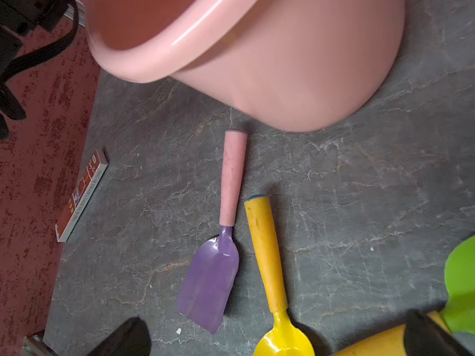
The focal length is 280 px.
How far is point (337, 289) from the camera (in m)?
0.239
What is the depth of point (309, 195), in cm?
27.2
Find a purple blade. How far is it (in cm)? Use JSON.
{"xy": [203, 296], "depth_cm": 30.8}
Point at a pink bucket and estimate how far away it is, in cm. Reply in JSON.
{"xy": [282, 37], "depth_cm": 14.9}
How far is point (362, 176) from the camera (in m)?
0.246
